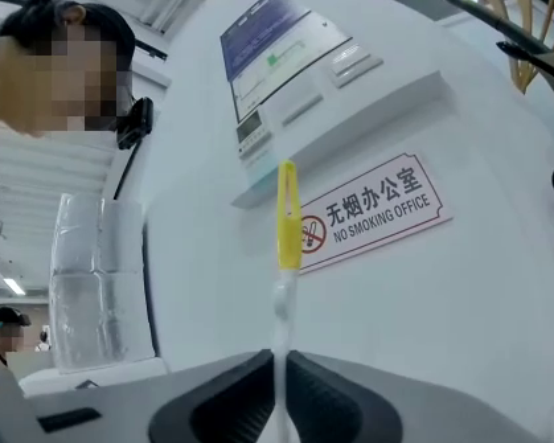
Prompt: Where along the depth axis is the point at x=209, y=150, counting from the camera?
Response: 60.5 cm

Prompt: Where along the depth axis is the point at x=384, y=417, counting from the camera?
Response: 3.7 cm

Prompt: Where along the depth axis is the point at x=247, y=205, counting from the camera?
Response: 42.9 cm

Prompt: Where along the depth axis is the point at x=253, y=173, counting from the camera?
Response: 38.6 cm

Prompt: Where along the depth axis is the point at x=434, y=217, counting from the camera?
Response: 22.1 cm

